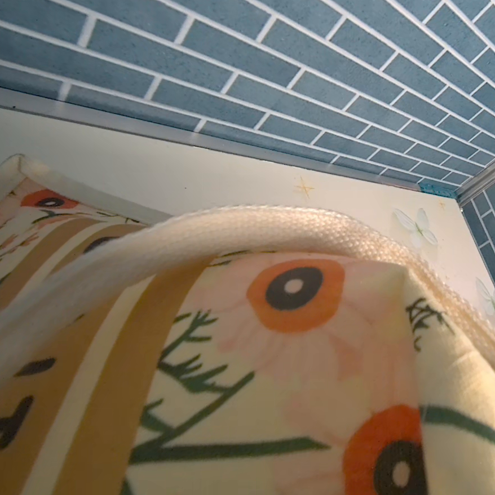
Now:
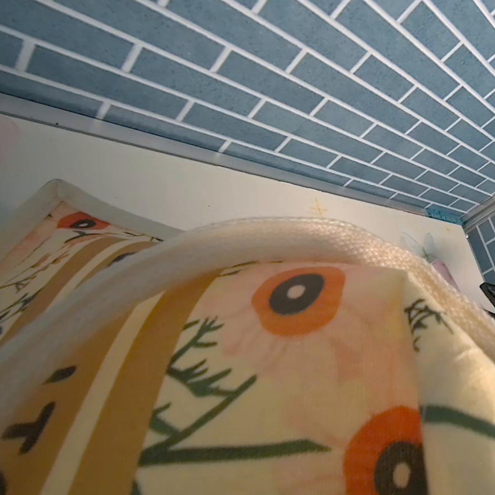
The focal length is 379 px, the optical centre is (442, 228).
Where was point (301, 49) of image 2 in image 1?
[270, 15]
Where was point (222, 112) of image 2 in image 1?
[193, 88]
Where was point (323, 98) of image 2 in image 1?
[299, 69]
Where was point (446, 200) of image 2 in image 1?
[439, 174]
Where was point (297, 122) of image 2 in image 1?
[275, 96]
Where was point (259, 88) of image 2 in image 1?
[229, 61]
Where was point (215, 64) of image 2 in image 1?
[179, 35]
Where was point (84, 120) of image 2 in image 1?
[45, 102]
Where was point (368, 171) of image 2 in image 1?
[354, 146]
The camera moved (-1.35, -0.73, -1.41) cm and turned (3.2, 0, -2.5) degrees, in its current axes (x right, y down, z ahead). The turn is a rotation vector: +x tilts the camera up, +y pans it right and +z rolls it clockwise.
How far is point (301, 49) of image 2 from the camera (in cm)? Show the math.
In image 1: (270, 15)
Lens distortion: small, but non-square pixels can throw off triangulation
Depth ≈ 41.4 cm
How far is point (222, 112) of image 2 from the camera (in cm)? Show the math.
In image 1: (193, 88)
Lens distortion: small, but non-square pixels can throw off triangulation
Depth ≈ 44.5 cm
